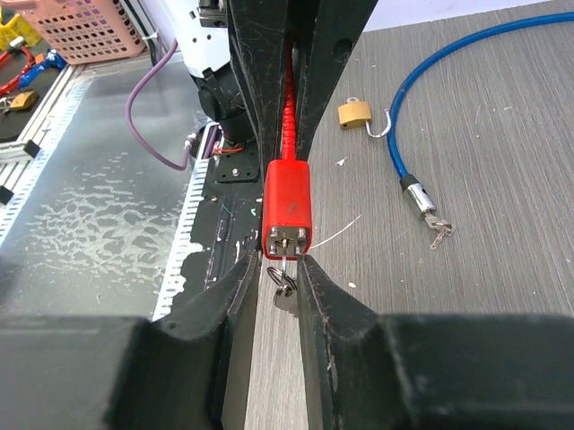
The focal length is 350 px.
The lateral move that lines the hand up with the padlock seen at <353, 112> is eleven centimetres to the right.
The gripper's remaining advance to be level with the padlock seen at <353, 112> is thirty-nine centimetres.
